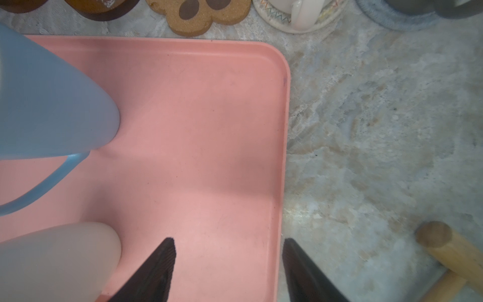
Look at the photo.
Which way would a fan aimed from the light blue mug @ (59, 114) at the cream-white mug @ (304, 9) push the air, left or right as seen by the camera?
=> right
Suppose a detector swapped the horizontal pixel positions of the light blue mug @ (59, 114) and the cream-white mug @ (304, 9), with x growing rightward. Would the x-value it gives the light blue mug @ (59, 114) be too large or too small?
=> too large
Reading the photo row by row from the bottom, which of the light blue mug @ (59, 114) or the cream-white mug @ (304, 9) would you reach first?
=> the light blue mug
